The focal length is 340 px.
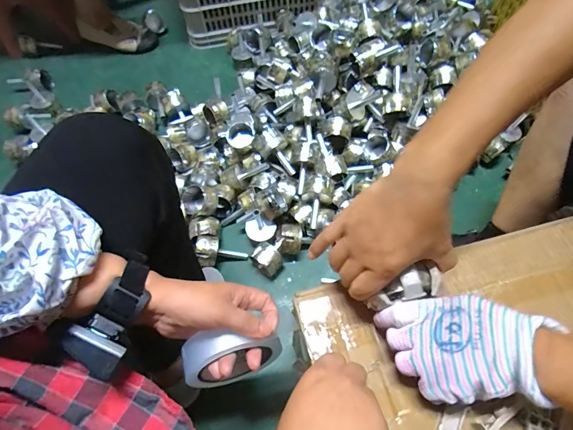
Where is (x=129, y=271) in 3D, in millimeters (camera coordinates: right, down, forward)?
(-147, 53, 322)

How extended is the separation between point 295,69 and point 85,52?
720mm

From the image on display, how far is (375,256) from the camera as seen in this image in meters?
0.294

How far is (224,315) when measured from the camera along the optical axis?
12.91 inches

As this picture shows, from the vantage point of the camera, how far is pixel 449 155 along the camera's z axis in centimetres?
26.1

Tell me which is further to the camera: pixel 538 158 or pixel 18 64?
pixel 18 64

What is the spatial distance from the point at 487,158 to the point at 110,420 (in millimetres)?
824

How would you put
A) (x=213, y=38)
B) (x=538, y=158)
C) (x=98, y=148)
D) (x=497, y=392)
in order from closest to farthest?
(x=497, y=392), (x=98, y=148), (x=538, y=158), (x=213, y=38)

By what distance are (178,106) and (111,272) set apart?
2.165 ft

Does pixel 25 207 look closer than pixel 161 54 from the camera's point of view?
Yes

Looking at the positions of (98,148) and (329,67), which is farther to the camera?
(329,67)

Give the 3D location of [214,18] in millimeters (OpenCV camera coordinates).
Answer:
(-206, -559, 978)

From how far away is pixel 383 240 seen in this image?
0.946ft

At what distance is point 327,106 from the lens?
834mm

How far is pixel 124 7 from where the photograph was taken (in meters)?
1.207

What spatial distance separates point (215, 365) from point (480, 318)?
0.251m

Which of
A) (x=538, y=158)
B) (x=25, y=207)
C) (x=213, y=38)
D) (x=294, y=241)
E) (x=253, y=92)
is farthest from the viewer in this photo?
(x=213, y=38)

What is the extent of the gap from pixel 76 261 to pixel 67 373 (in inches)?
4.87

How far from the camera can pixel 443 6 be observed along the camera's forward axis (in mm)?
1020

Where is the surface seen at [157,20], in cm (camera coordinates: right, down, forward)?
(-40.2, -60.4, 106.7)

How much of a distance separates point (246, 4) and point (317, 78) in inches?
16.78

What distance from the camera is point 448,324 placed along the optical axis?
0.289 metres

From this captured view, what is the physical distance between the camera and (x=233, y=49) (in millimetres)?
974
